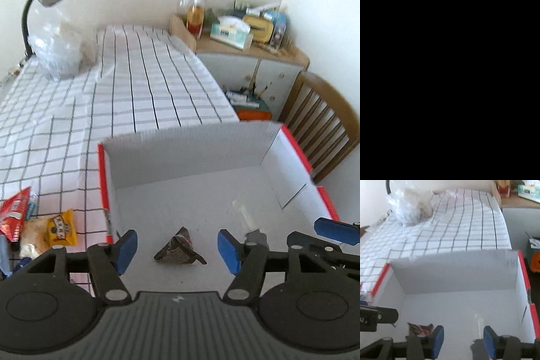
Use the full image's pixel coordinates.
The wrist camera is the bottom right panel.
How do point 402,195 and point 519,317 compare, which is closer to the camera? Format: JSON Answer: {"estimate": "point 519,317"}
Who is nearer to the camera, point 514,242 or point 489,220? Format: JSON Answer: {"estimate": "point 489,220"}
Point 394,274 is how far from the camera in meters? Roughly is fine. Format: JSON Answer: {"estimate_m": 0.36}
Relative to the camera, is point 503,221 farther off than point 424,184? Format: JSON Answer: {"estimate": false}
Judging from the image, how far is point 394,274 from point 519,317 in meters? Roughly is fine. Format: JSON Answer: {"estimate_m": 0.29}
